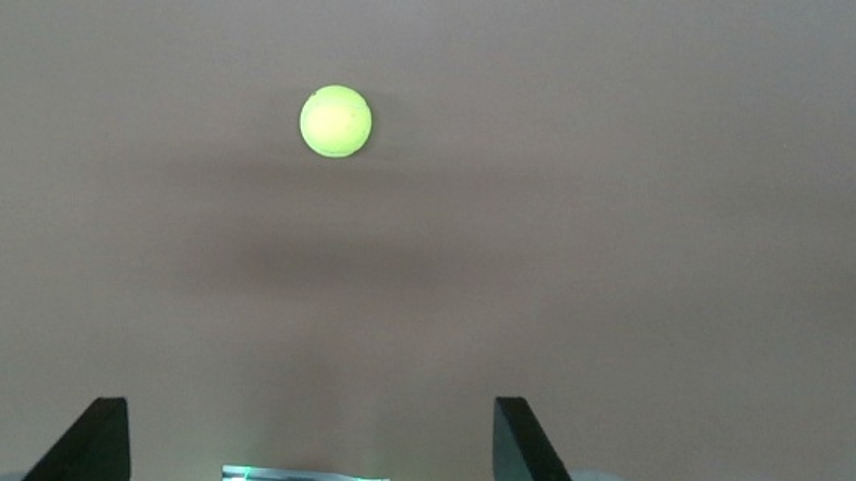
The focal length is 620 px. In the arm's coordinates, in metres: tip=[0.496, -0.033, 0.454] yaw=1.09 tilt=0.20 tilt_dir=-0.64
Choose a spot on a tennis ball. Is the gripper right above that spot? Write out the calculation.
Tennis ball: pixel (335, 114)
Going straight down, the gripper lands at: (355, 113)
Gap right in the picture ≈ -0.017 m
Gap up in the picture ≈ -0.001 m
Picture right, in the arm's axes = (cos(yaw), sin(yaw)) = (cos(1.09), sin(1.09)) = (0.462, 0.887)
Picture up, in the arm's axes = (-sin(yaw), cos(yaw)) = (-0.887, 0.462)
Move = gap right × picture right + gap up × picture up = -0.017 × (0.462, 0.887) + (-0.001) × (-0.887, 0.462) = (-0.007, -0.016) m
Target = tip + move = (0.496, -0.033) + (-0.007, -0.016) = (0.489, -0.049) m
Length of the move = √((-0.007)² + (-0.016)²) = 0.017 m
Lined up (within 0.02 m)? 0.017 < 0.02, so yes
